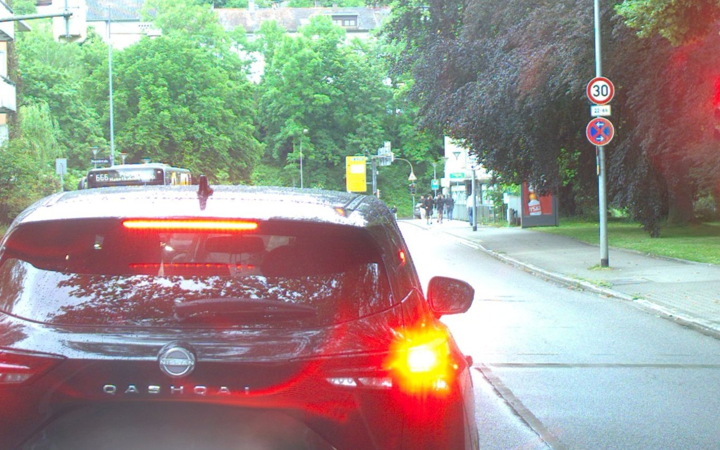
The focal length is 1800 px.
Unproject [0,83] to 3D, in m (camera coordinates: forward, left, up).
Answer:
(65.42, 13.04, 5.10)

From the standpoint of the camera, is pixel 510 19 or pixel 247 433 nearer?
pixel 247 433

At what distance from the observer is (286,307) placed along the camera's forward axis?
5174 millimetres

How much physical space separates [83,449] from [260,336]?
61 cm

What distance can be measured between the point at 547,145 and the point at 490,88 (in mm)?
2728

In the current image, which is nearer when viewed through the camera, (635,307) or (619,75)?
(635,307)

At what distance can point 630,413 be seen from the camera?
551 inches

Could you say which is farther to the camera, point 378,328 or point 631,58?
point 631,58

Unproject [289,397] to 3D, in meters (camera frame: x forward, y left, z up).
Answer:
(5.14, 0.20, -0.49)

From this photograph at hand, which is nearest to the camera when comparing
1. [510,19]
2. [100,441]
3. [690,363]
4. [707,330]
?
[100,441]

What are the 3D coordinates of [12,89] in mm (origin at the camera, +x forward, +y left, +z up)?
(65509, 12629, 4891)

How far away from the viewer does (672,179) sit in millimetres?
55173

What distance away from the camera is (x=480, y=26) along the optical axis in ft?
199

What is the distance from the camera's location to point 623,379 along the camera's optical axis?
1657cm

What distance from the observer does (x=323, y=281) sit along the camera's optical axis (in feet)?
17.9

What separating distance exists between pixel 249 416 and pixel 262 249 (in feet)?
1.56

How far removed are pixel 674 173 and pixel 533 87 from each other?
22.0 ft

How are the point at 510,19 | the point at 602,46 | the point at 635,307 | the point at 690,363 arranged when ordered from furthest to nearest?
1. the point at 510,19
2. the point at 602,46
3. the point at 635,307
4. the point at 690,363

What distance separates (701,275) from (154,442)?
98.3ft

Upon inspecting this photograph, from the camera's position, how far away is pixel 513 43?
193ft

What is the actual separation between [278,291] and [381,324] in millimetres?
315

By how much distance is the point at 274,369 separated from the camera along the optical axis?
5.07m

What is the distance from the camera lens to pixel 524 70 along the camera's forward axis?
54199 millimetres
